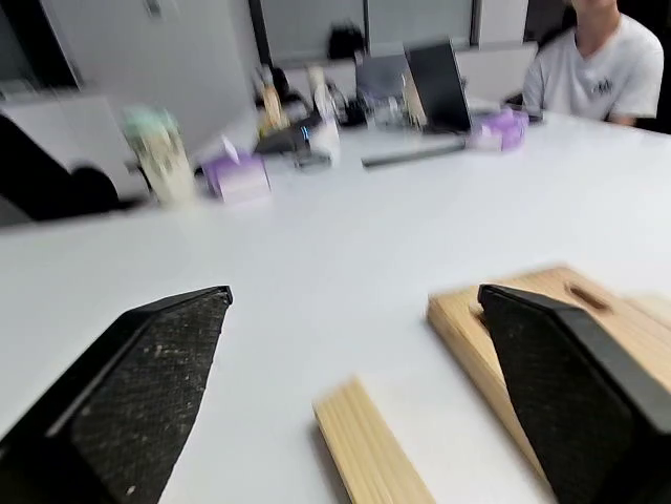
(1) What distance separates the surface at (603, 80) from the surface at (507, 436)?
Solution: 48.5in
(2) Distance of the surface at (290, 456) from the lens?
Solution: 7.5in
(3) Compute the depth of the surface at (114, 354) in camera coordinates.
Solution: 2.2in
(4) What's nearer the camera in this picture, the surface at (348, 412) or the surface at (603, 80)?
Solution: the surface at (348, 412)
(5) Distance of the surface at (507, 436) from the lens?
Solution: 7.5in
